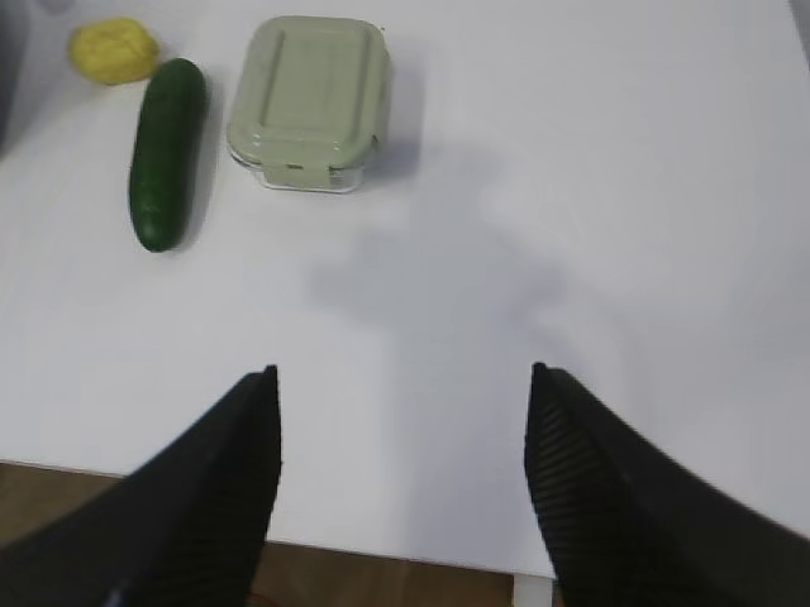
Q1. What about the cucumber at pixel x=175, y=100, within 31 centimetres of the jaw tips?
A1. nope

